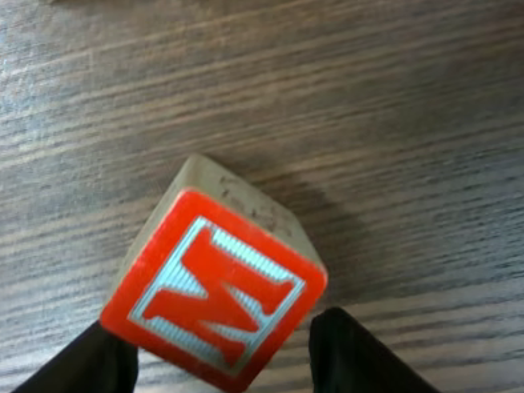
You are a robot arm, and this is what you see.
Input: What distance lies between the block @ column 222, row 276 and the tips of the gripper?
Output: around 0.028m
